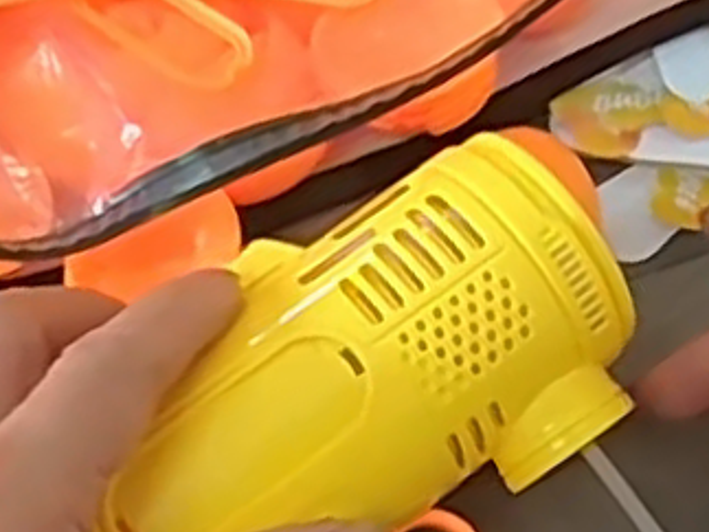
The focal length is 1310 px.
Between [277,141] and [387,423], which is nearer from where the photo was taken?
[387,423]

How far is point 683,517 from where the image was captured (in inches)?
11.85

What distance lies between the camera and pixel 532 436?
26.9 cm

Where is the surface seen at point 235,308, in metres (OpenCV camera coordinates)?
(-0.023, 0.009, 0.259)

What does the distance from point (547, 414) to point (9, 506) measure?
11.4 centimetres

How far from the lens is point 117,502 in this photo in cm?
24.0

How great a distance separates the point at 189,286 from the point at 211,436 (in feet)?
0.10

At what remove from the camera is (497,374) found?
25.6 centimetres

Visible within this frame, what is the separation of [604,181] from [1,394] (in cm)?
17.3

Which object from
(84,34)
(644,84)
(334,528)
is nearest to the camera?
(334,528)

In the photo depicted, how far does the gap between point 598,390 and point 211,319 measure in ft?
0.27

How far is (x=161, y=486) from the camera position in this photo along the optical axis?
0.798 feet

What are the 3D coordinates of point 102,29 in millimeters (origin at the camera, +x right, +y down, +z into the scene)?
(-60, -56, 316)

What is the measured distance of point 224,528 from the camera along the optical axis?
9.60 inches

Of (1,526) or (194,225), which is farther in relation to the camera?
(194,225)

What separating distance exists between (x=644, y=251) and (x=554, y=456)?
0.08 m

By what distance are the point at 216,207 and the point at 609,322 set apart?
0.336 ft

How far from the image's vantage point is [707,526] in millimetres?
296

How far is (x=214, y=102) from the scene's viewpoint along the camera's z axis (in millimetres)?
297

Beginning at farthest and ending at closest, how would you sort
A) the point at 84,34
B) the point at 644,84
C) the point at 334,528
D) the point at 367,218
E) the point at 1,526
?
the point at 644,84, the point at 84,34, the point at 367,218, the point at 334,528, the point at 1,526

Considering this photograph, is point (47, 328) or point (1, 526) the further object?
point (47, 328)

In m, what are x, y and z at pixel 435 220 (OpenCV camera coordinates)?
(0.016, -0.009, 0.262)

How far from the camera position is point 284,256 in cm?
28.0
